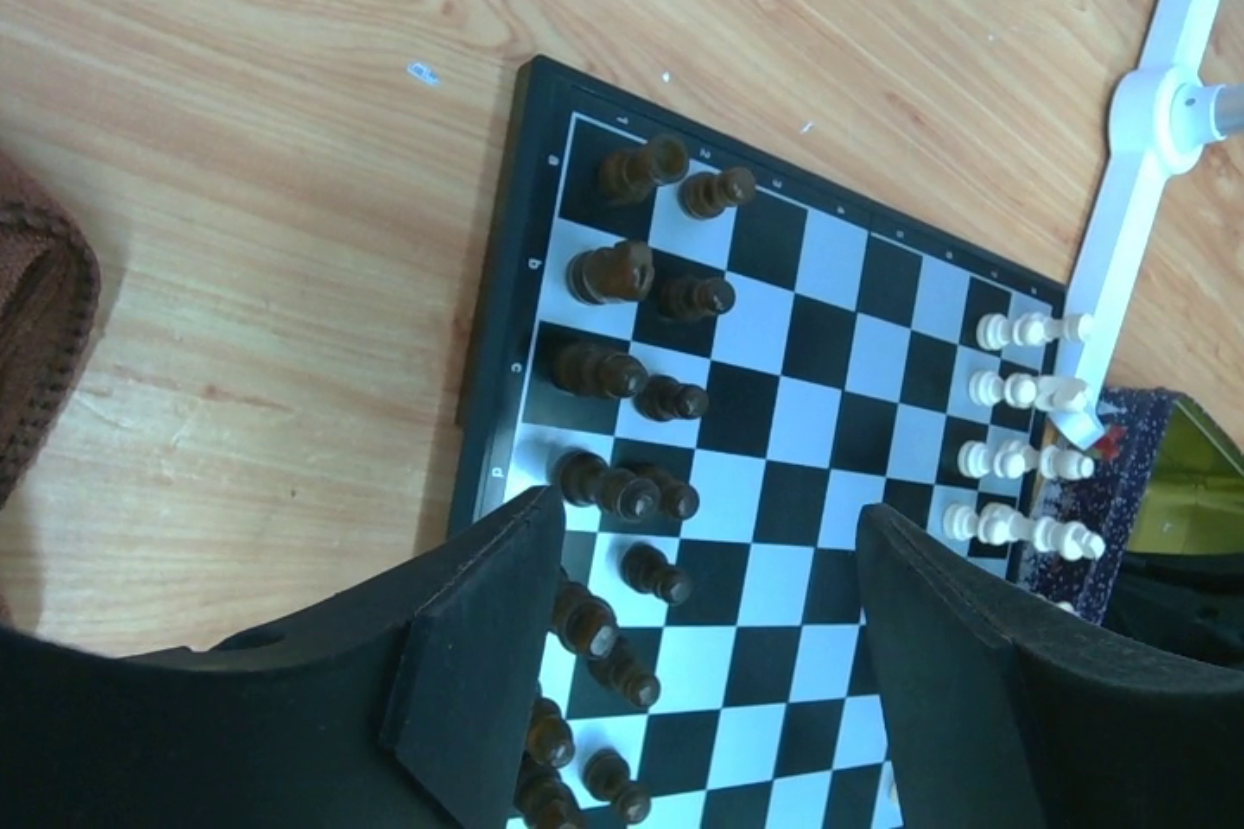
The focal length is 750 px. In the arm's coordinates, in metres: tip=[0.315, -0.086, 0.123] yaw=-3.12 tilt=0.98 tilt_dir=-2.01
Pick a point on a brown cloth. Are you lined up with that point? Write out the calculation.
Brown cloth: pixel (28, 258)
Where the gripper would land if it went straight down: (540, 469)
Offset right in the image ~ -0.115 m
Offset up in the image ~ 0.048 m
Image right, in the arm's axes = (cos(yaw), sin(yaw)) = (cos(-3.12), sin(-3.12)) = (-1.000, -0.022)
Image up, in the arm's axes = (-sin(yaw), cos(yaw)) = (0.022, -1.000)
Move = offset right * image right + offset up * image up = -0.115 * (-1.000, -0.022) + 0.048 * (0.022, -1.000) = (0.116, -0.045) m
New position = tip + move = (0.315, -0.086) + (0.116, -0.045) = (0.431, -0.131) m
Length of the move = sqrt(0.116**2 + (-0.045)**2) = 0.124 m
Lined up (within 0.02 m)? 0.124 >= 0.02, so no
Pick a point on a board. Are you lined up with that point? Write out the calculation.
Board: pixel (837, 361)
Where the gripper would land if it went straight down: (540, 469)
Offset right in the image ~ 0.120 m
Offset up in the image ~ 0.037 m
Image right, in the arm's axes = (cos(yaw), sin(yaw)) = (cos(-3.12), sin(-3.12)) = (-1.000, -0.022)
Image up, in the arm's axes = (-sin(yaw), cos(yaw)) = (0.022, -1.000)
Move = offset right * image right + offset up * image up = 0.120 * (-1.000, -0.022) + 0.037 * (0.022, -1.000) = (-0.119, -0.040) m
New position = tip + move = (0.315, -0.086) + (-0.119, -0.040) = (0.196, -0.126) m
Length of the move = sqrt((-0.119)**2 + (-0.040)**2) = 0.126 m
Lined up (within 0.02 m)? 0.126 >= 0.02, so no
